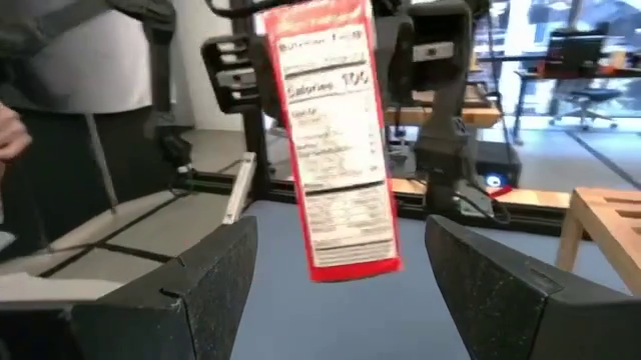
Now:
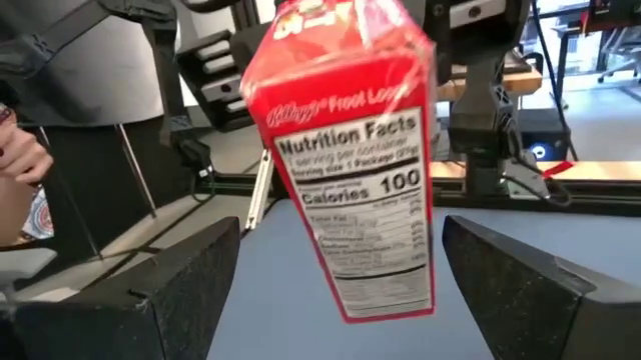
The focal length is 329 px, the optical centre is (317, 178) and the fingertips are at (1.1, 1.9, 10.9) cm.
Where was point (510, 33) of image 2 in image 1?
[457, 74]
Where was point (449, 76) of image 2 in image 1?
[413, 101]
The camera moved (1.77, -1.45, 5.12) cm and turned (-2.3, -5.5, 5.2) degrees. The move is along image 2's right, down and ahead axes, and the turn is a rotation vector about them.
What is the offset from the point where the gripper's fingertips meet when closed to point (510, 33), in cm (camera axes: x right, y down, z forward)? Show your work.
In image 1: (457, 74)
Lens distortion: small, but the shift is too small to rely on once the turn is undone
Depth by eye ≈ 17.2 cm
Right of the camera ≈ 10.2 cm
Down from the camera ≈ -7.7 cm
From the fingertips = (right, down, depth) − fingertips = (10.2, -7.7, 17.2) − (1.1, 1.9, 10.9) = (9.1, -9.6, 6.3) cm
Would closing now pinch that exact spot? no
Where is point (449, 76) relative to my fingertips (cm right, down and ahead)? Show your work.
In image 1: (413, 101)
Lens distortion: small
Without the rotation = (413, 101) rotated by (2.3, 5.5, -5.2) degrees = (441, 74)
Parallax in x = 441 − 449 = -8 px, too small to triangulate
Depth by eye ≈ 17.1 cm
Right of the camera = (x − centre x) × depth ÷ focal length = (449 − 317) × 17.1 ÷ 329 = 6.9 cm
Down from the camera = (y − centre y) × depth ÷ focal length = (76 − 178) × 17.1 ÷ 329 = -5.3 cm
From the fingertips = (right, down, depth) − fingertips = (6.9, -5.3, 17.1) − (1.1, 1.9, 10.9) = (5.8, -7.2, 6.2) cm
Would closing now pinch that exact spot? no
